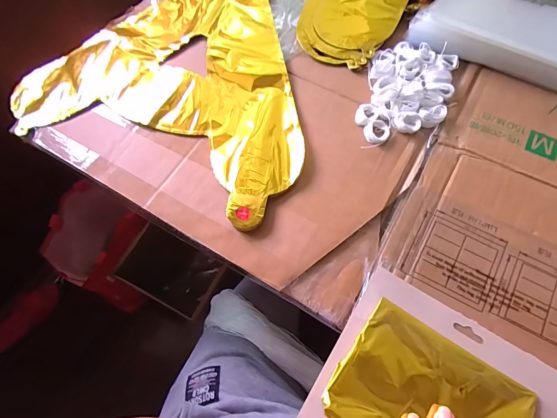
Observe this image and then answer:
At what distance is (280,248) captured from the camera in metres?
0.35

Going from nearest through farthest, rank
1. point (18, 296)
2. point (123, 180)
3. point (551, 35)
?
point (551, 35) → point (123, 180) → point (18, 296)

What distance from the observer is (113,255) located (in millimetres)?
804

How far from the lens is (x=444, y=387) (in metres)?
0.28

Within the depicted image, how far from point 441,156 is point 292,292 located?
230 mm

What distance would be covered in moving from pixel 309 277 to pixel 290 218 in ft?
0.22

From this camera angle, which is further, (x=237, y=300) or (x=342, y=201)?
(x=237, y=300)

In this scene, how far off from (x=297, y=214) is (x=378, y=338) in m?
0.15

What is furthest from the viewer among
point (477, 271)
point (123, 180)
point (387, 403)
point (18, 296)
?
point (18, 296)

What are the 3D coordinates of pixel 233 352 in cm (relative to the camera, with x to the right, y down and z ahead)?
(-6.4, 20.5, 47.9)

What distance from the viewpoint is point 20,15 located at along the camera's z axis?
2.522 feet

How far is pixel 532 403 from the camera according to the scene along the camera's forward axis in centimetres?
27.4

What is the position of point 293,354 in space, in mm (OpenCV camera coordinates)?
(23, 215, 497)

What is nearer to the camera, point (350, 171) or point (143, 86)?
point (350, 171)

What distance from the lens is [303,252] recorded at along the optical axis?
0.35 m

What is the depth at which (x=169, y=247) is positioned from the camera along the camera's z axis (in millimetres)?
1175

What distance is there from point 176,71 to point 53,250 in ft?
1.99

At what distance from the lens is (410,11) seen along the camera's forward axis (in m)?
0.48

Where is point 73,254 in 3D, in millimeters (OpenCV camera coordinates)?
(-553, 124, 921)

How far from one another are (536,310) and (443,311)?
0.282 ft

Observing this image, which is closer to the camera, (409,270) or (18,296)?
(409,270)

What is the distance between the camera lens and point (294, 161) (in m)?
0.38

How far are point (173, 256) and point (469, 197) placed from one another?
1022mm
